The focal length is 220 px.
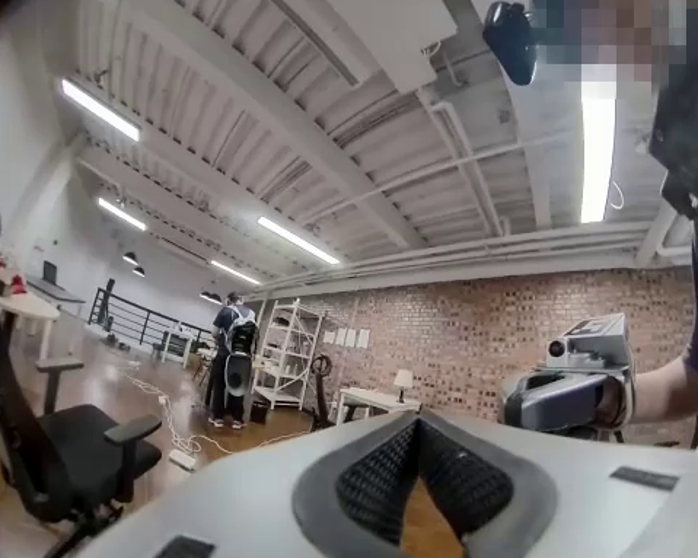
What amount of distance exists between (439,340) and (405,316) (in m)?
0.639

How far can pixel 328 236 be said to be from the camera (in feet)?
12.455

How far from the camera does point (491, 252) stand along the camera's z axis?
2.047 m

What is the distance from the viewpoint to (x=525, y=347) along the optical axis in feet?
5.490

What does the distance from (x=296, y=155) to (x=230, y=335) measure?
204.0cm

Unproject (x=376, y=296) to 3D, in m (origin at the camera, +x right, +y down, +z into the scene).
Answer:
(0.443, 0.281, 3.566)

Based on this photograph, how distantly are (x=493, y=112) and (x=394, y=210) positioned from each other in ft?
5.041

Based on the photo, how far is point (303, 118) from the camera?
178.8cm

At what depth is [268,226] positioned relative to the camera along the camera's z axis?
2.666 metres

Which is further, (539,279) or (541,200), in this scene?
(539,279)

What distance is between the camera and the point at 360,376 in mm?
3085

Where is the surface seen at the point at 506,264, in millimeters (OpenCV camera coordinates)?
(1836, -210, 2166)

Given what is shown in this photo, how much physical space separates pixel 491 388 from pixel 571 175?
89.76 inches

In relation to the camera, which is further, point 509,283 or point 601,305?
point 509,283

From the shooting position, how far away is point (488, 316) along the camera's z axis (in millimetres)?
2105

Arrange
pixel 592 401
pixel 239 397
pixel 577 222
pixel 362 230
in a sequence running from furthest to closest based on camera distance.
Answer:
pixel 362 230 > pixel 239 397 > pixel 577 222 > pixel 592 401

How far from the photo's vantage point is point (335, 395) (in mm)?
3276

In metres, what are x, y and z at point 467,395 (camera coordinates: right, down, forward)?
(1.203, 1.263, 1.910)

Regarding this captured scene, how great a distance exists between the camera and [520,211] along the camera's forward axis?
1.901 meters

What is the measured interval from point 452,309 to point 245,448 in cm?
276.9

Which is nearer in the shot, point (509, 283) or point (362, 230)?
point (509, 283)

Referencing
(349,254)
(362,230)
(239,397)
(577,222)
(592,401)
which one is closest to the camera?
(592,401)

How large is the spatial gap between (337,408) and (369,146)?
349.0 centimetres
